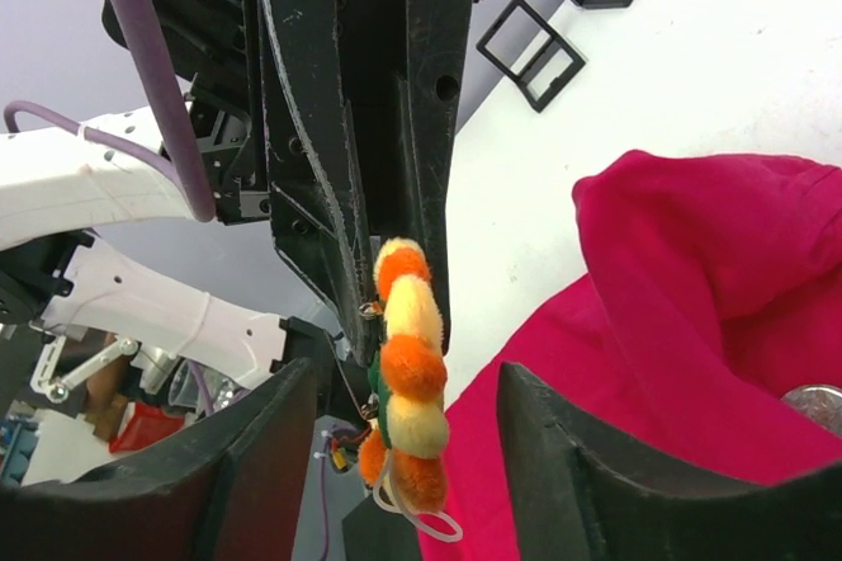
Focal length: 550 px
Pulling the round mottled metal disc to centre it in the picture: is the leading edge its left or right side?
left
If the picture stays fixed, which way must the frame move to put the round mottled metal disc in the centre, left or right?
right
